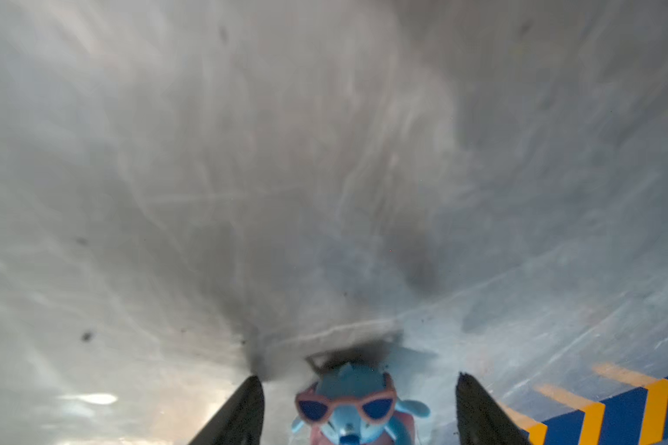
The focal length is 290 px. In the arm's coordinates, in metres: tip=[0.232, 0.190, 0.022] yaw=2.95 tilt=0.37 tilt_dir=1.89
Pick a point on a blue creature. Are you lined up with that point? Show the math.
Blue creature: at (349, 404)
Going straight down, the gripper lands at: (355, 390)
Offset right in the image: about -0.003 m
Offset up in the image: about 0.000 m
Image right, in the arm's axes = (cos(yaw), sin(yaw)) = (cos(2.95), sin(2.95)) = (-0.982, 0.190)
Image up, in the arm's axes = (-sin(yaw), cos(yaw)) = (-0.190, -0.982)
Move = offset right * image right + offset up * image up = -0.003 * (-0.982, 0.190) + 0.000 * (-0.190, -0.982) = (0.003, -0.001) m
New position = tip + move = (0.232, 0.190) + (0.003, -0.001) = (0.235, 0.189) m
Length of the move = sqrt(0.003^2 + (-0.001)^2) = 0.003 m
Lined up (within 0.02 m)? 0.003 < 0.02, so yes
